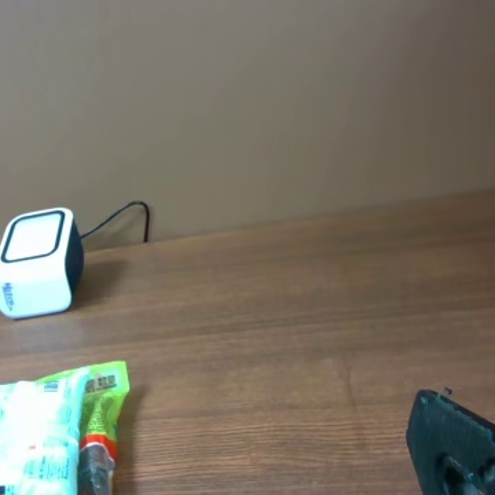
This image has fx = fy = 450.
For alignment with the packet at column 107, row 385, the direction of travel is left.
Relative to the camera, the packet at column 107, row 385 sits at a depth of 34.7 centimeters.
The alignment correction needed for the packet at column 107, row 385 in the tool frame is 6.8 centimeters to the left and 17.2 centimeters down.
